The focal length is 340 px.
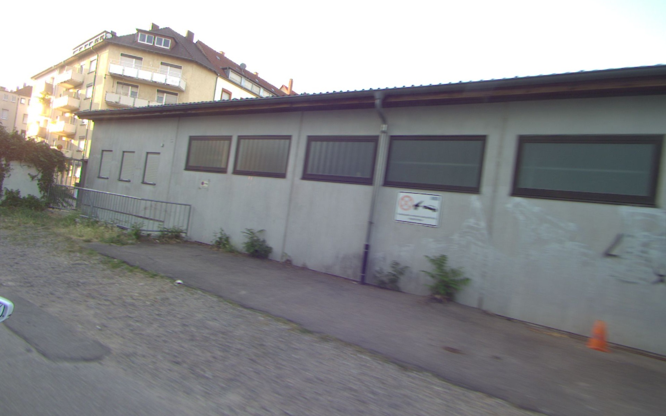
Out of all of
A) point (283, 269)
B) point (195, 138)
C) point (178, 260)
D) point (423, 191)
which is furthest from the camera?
point (195, 138)

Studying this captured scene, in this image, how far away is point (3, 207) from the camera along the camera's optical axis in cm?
1158

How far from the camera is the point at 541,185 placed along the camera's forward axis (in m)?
5.67

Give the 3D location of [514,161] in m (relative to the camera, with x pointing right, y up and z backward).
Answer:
(3.09, 0.92, -5.86)

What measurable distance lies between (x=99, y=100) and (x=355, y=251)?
39191 millimetres

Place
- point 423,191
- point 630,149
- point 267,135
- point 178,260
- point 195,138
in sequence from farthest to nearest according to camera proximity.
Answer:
point 195,138 → point 267,135 → point 178,260 → point 423,191 → point 630,149

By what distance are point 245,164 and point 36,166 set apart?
800 cm

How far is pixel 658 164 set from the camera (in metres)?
4.94

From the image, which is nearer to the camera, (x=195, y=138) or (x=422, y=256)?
(x=422, y=256)

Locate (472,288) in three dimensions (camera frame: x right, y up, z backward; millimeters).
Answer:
(2445, -1217, -6045)

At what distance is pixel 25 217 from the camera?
10.2 meters

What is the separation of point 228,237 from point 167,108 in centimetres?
435

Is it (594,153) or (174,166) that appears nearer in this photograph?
(594,153)

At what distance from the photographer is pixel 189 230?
33.1 feet

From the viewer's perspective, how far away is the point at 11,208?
38.3 ft

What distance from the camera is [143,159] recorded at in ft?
38.2

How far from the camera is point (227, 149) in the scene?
9.95 m

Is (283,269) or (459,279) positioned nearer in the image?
(459,279)

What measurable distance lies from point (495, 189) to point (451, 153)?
1023 millimetres

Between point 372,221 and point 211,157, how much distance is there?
7355mm

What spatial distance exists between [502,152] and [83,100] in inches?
1826

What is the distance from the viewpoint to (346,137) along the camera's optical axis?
7690 mm

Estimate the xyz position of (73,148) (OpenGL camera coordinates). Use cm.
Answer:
(-2948, 743, -3869)
